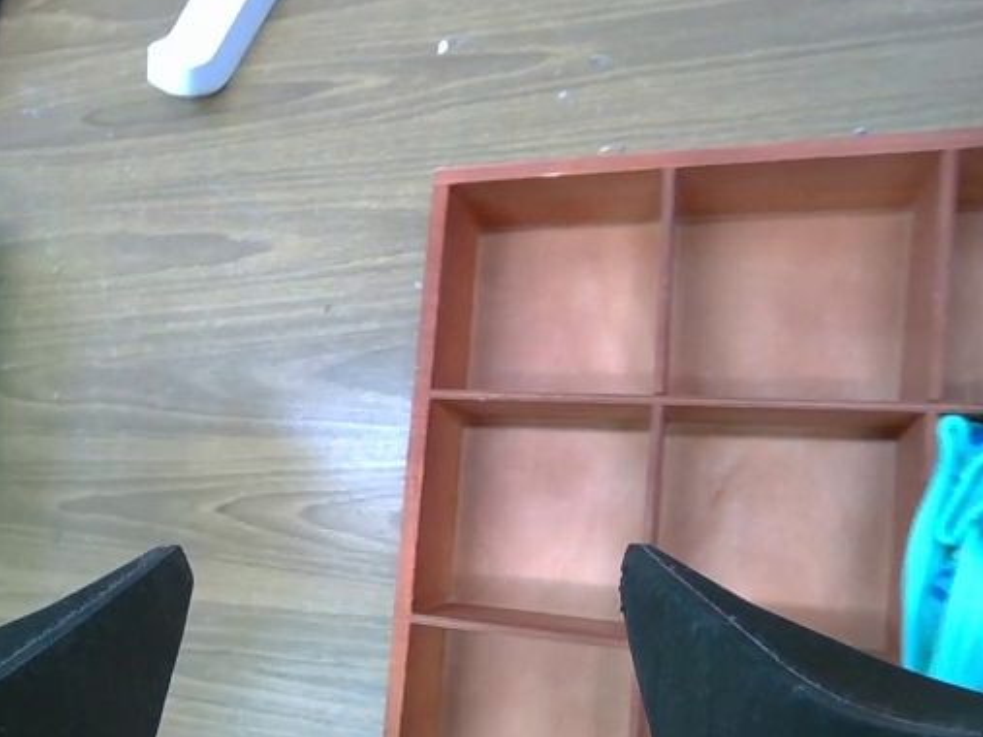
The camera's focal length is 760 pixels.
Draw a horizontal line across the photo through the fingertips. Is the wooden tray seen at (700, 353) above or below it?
above
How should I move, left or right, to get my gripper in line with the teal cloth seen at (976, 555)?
right
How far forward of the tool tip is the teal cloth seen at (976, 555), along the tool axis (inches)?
1.3 in
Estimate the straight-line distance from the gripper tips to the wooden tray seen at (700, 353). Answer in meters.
0.199 m
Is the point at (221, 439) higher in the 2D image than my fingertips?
yes
